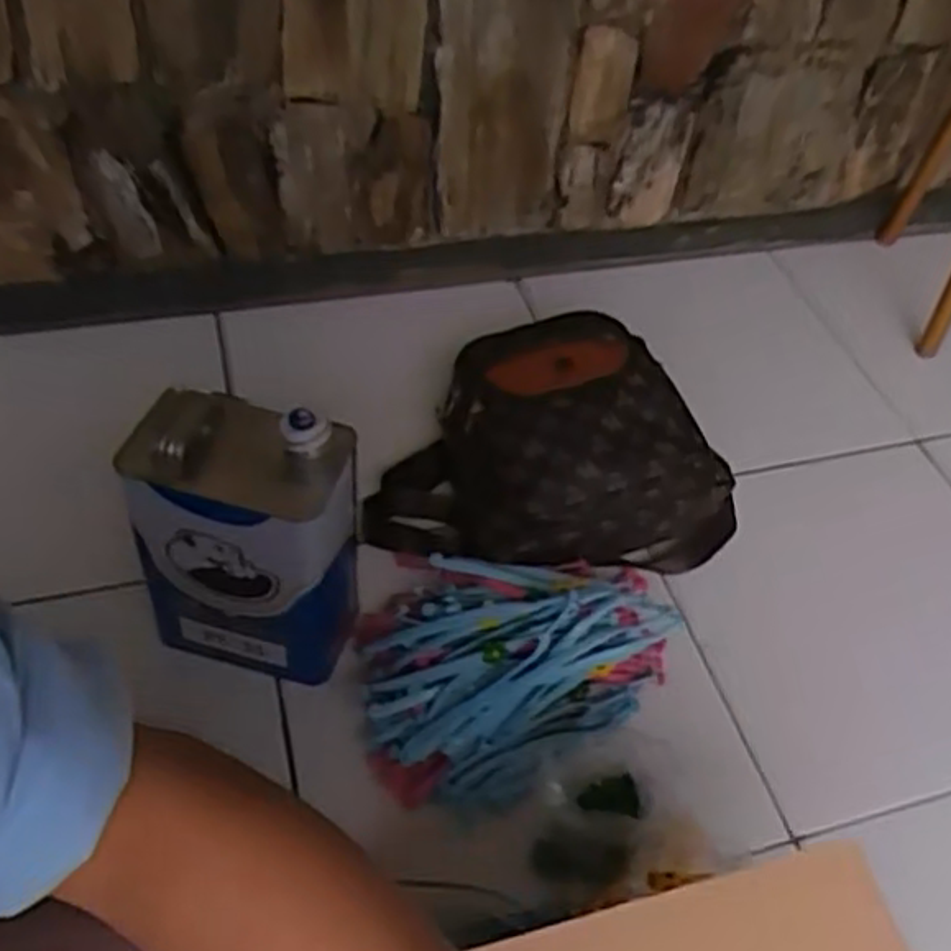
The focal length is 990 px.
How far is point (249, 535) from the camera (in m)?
0.795
